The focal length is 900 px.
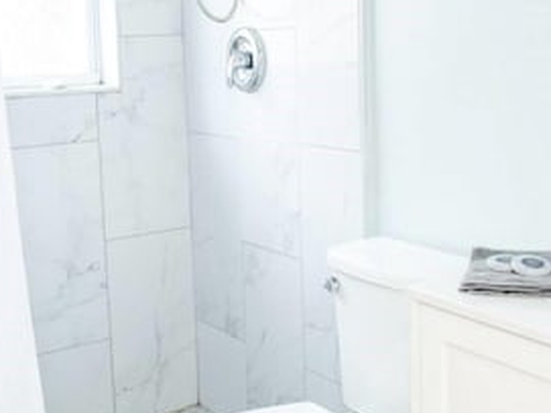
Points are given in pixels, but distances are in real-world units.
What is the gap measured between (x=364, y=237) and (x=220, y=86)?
2.66 ft

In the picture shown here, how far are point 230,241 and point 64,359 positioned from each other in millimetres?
636

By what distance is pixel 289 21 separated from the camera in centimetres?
241

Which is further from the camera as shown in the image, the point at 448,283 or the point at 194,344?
the point at 194,344

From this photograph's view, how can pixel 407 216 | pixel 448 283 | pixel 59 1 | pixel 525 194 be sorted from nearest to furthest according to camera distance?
pixel 448 283
pixel 525 194
pixel 407 216
pixel 59 1

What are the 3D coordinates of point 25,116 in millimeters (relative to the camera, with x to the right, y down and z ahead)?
(-741, -268, 2716)

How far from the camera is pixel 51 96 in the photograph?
2.74 metres

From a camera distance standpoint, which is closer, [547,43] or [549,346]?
[549,346]

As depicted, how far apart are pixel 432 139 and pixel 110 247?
1278mm

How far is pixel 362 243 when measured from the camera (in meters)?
2.08

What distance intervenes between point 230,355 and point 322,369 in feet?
1.76

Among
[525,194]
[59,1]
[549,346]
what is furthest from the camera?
[59,1]

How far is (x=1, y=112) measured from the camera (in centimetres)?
168

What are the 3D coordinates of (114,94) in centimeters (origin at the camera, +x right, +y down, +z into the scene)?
(-50, -35, 285)

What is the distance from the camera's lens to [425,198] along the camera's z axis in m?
2.08

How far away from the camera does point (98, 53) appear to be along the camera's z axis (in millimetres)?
2908

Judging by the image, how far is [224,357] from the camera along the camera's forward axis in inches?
117

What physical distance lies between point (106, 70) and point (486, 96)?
4.66 feet

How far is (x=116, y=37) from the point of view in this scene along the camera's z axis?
2.82 meters

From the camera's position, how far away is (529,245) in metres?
1.83

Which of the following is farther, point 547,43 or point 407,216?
point 407,216

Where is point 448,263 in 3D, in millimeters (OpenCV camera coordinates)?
(365, 119, 1892)

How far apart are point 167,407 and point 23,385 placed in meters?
1.40
